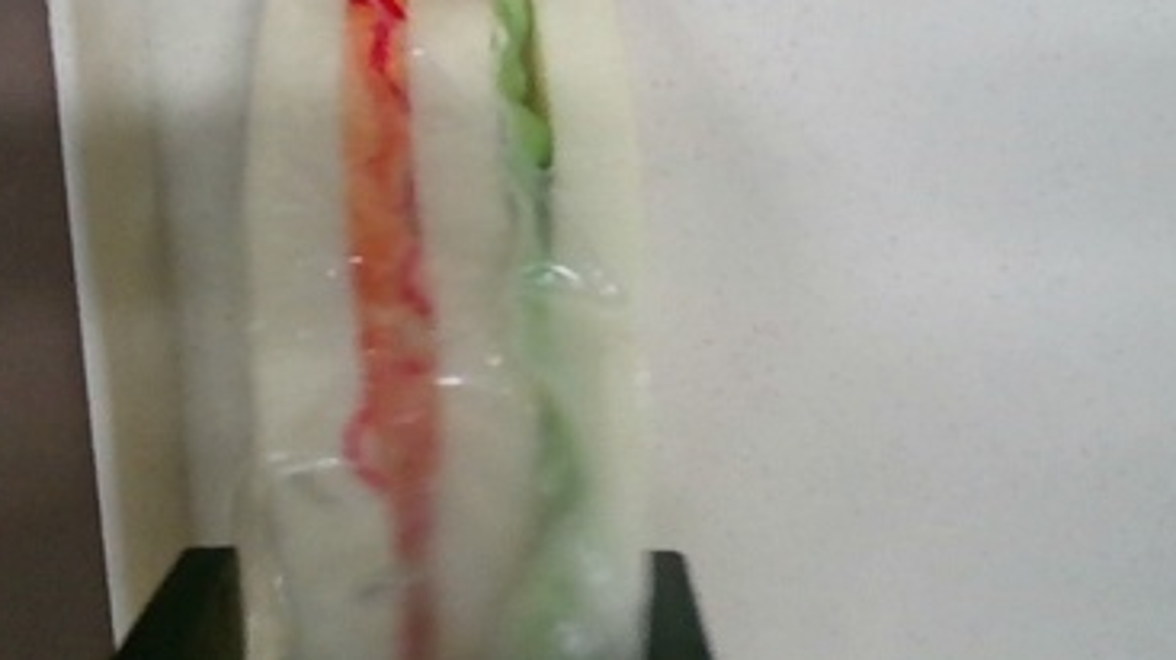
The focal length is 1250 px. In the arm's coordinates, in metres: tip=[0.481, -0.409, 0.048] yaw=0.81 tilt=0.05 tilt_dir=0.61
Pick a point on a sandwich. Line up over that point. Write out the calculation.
Sandwich: at (443, 354)
Going straight down, the gripper lands at: (438, 606)
Gap right in the picture ≈ 0.002 m
Gap up in the picture ≈ 0.039 m
Picture right, in the arm's axes = (cos(yaw), sin(yaw)) = (cos(0.81), sin(0.81)) = (0.689, 0.724)
Picture up, in the arm's axes = (-sin(yaw), cos(yaw)) = (-0.724, 0.689)
Move = gap right × picture right + gap up × picture up = 0.002 × (0.689, 0.724) + 0.039 × (-0.724, 0.689) = (-0.027, 0.028) m
New position = tip + move = (0.481, -0.409) + (-0.027, 0.028) = (0.454, -0.381) m
Distance to move = √((-0.027)² + 0.028²) = 0.039 m
Lined up already (within 0.02 m)? 0.039 ≥ 0.02, so no
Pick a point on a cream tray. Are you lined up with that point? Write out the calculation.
Cream tray: at (1036, 62)
Going straight down, the gripper lands at: (438, 606)
Gap right in the picture ≈ 0.096 m
Gap up in the picture ≈ 0.068 m
Picture right, in the arm's axes = (cos(yaw), sin(yaw)) = (cos(0.81), sin(0.81)) = (0.689, 0.724)
Picture up, in the arm's axes = (-sin(yaw), cos(yaw)) = (-0.724, 0.689)
Move = gap right × picture right + gap up × picture up = 0.096 × (0.689, 0.724) + 0.068 × (-0.724, 0.689) = (0.017, 0.116) m
New position = tip + move = (0.481, -0.409) + (0.017, 0.116) = (0.498, -0.293) m
Distance to move = √(0.017² + 0.116²) = 0.117 m
Lined up (within 0.02 m)? 0.117 ≥ 0.02, so no
